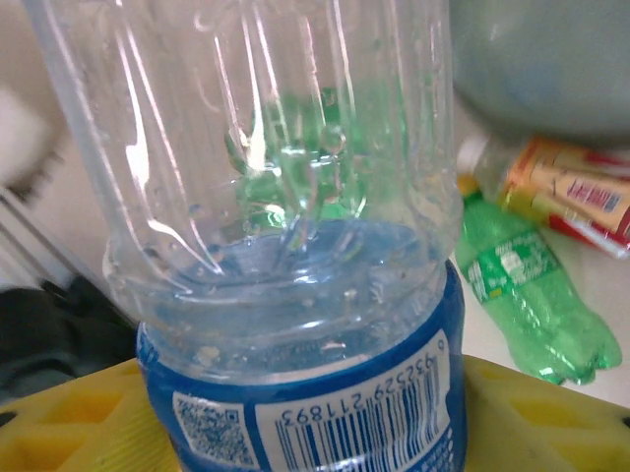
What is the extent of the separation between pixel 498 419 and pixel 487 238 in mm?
218

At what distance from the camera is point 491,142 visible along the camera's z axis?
29.0 cm

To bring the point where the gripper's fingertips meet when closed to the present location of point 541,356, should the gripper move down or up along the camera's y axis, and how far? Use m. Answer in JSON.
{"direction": "down", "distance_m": 0.044}

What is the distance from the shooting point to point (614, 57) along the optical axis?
18.6 centimetres

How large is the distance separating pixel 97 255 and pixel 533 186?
1.485ft

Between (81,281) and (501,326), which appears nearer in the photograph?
(501,326)

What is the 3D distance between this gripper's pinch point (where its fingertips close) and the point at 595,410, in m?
0.055

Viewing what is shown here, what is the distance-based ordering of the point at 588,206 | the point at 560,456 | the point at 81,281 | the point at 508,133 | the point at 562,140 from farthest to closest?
the point at 81,281
the point at 508,133
the point at 562,140
the point at 588,206
the point at 560,456

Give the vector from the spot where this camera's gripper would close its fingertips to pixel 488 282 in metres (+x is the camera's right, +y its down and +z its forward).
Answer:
(0.118, -0.002, 0.167)

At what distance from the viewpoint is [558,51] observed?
0.195 m

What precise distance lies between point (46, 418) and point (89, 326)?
36.5 cm

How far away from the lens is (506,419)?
63 millimetres

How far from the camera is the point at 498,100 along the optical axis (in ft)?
0.904

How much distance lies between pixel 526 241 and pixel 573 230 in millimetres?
33

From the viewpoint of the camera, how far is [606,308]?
281 mm

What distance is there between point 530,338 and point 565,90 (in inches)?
6.10

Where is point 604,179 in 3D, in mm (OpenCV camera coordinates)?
(187, -36, 245)

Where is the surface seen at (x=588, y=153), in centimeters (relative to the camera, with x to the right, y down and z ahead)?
(18.6, -5.6, 25.8)

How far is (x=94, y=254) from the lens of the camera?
0.458m

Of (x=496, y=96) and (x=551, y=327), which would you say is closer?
(x=551, y=327)

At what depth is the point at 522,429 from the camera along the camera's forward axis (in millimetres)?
60

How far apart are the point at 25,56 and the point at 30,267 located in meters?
0.271

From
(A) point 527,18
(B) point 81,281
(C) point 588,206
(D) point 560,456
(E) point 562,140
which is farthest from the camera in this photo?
(B) point 81,281

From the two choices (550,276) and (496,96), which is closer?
(550,276)

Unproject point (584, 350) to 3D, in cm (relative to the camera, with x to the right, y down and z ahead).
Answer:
(17.2, 7.3, 24.3)

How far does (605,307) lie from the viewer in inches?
11.09

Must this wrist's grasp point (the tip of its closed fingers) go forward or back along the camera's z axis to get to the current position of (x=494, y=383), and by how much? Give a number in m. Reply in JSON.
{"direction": "back", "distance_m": 0.018}
